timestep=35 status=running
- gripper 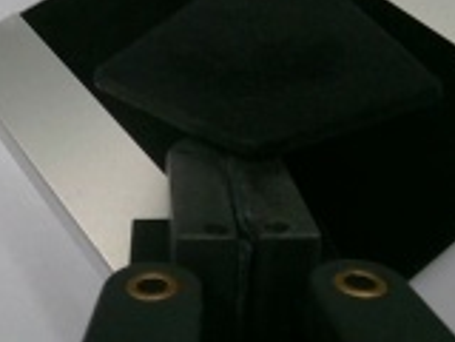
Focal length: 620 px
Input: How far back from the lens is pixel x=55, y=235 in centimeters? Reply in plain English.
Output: Roughly 17.9 cm.
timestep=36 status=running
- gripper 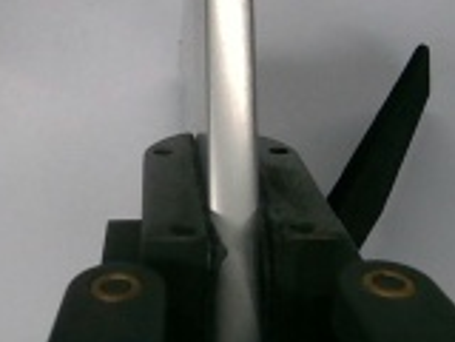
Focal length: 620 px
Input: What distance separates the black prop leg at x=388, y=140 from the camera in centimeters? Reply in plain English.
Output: Close to 23.3 cm.
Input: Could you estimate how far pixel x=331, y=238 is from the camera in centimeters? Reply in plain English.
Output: Looks like 7.9 cm.
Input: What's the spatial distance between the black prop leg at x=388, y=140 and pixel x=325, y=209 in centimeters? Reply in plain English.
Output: 15.5 cm
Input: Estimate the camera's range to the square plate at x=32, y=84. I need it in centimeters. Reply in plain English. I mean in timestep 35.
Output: Depth: 20.5 cm.
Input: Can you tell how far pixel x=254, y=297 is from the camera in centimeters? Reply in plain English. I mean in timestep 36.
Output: I'd estimate 8.2 cm.
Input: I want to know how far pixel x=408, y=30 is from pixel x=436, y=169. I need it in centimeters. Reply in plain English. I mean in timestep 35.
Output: Around 5.5 cm.
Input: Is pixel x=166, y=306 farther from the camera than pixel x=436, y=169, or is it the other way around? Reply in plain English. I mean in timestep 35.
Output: Pixel x=436, y=169, I'd say.
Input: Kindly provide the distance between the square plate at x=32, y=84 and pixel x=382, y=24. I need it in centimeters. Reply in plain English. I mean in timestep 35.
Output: approx 12.1 cm
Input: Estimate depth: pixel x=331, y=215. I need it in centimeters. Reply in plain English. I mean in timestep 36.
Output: Depth: 8.4 cm.
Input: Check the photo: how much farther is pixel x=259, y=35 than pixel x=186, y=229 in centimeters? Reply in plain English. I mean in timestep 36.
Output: About 16.9 cm further away.
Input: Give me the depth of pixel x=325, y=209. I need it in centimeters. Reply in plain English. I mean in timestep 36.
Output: Roughly 8.6 cm from the viewpoint.
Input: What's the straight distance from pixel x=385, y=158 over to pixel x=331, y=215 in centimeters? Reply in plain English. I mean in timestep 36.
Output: About 15.5 cm apart.
